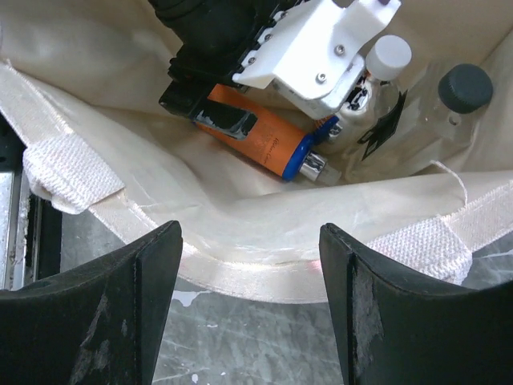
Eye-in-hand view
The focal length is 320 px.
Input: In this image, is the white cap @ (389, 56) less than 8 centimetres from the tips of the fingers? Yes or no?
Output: No.
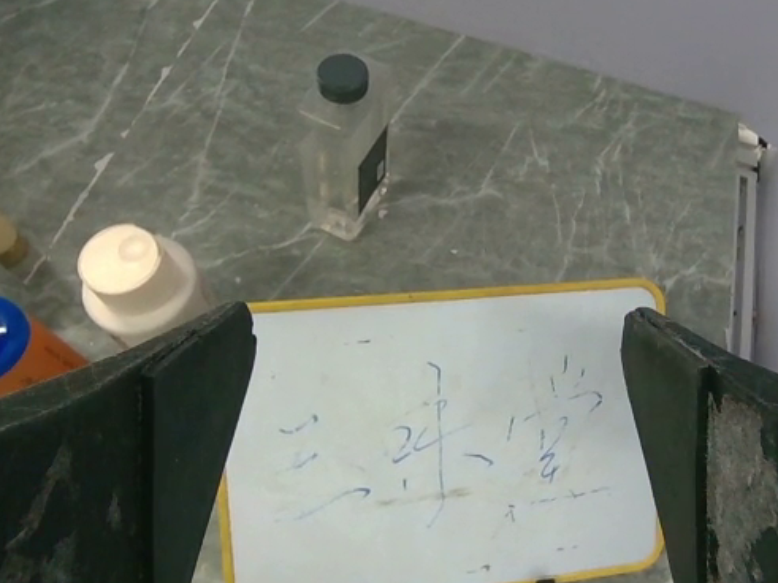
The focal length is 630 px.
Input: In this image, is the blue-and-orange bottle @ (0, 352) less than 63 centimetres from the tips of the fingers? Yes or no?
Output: Yes.
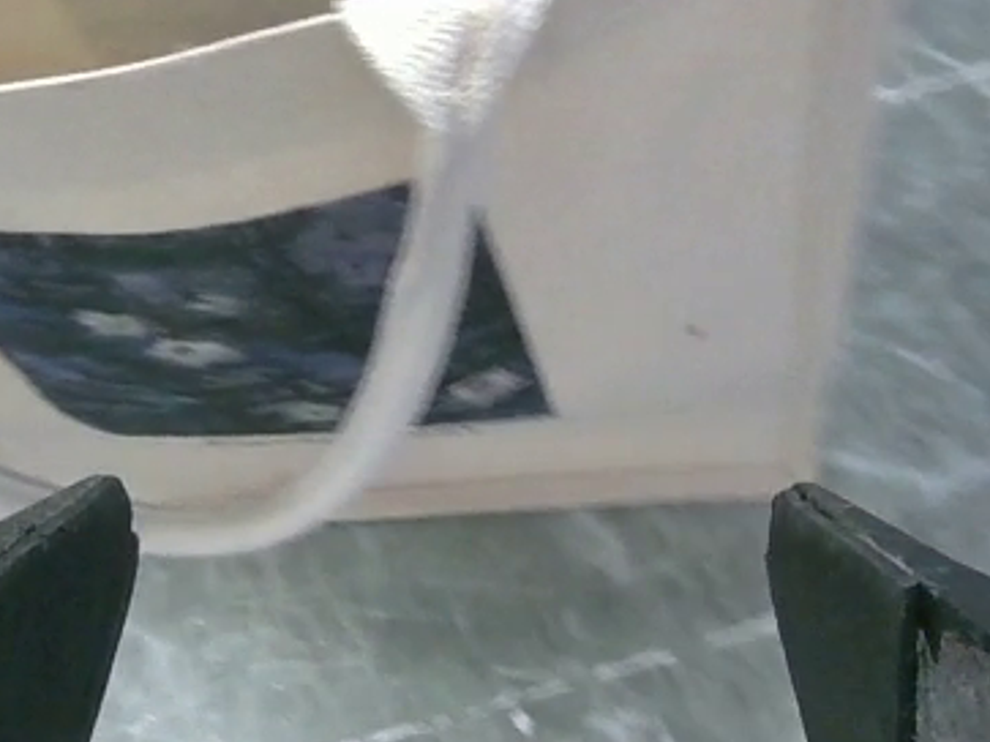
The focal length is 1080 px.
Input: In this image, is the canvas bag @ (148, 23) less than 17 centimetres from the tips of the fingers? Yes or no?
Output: No.
